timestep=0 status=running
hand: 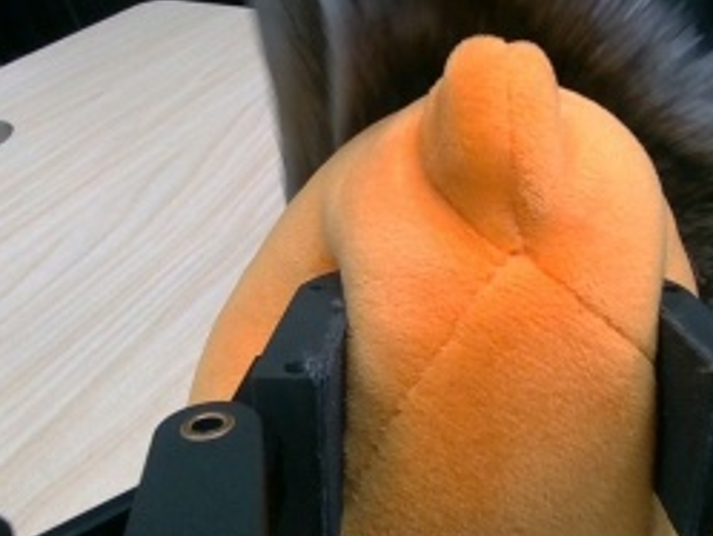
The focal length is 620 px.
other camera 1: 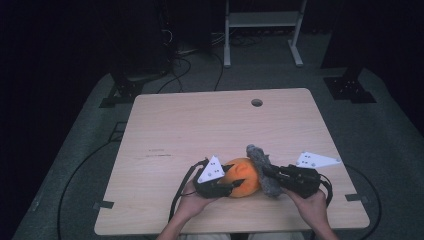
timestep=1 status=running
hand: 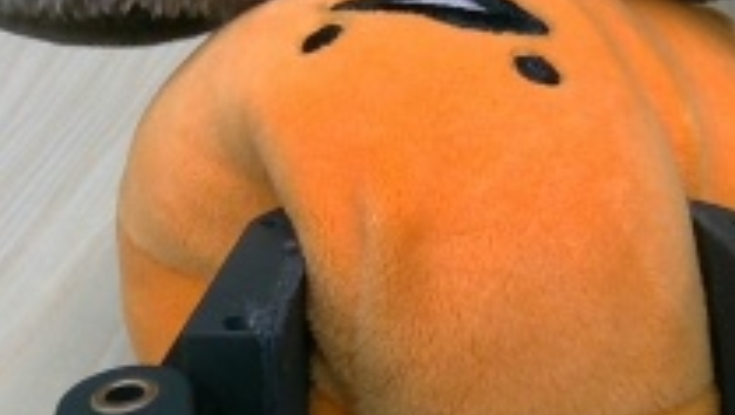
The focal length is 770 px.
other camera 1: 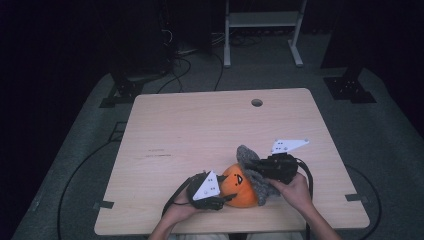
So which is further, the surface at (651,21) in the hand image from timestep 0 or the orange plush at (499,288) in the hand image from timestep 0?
the surface at (651,21) in the hand image from timestep 0
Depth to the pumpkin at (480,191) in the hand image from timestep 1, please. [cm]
roughly 7.7 centimetres
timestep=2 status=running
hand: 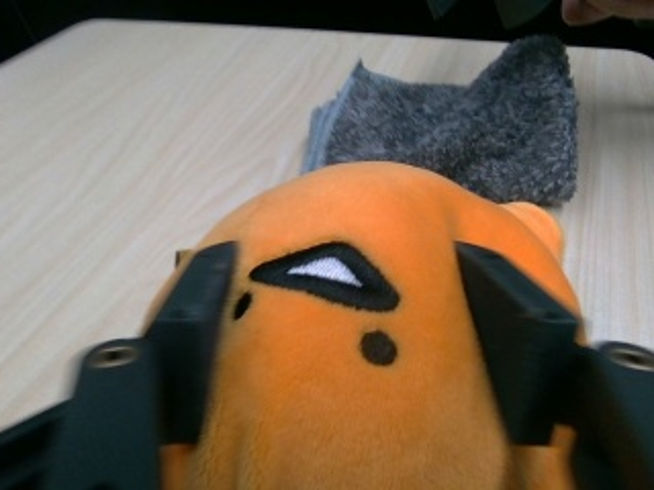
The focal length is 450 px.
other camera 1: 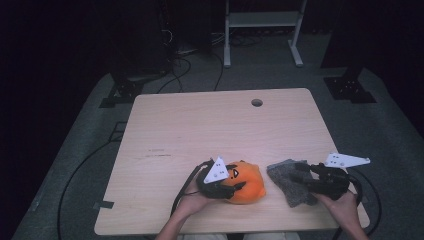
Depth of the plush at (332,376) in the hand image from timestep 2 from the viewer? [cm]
roughly 7.8 centimetres
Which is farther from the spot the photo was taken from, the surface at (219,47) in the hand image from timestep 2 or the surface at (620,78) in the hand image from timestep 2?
the surface at (219,47) in the hand image from timestep 2
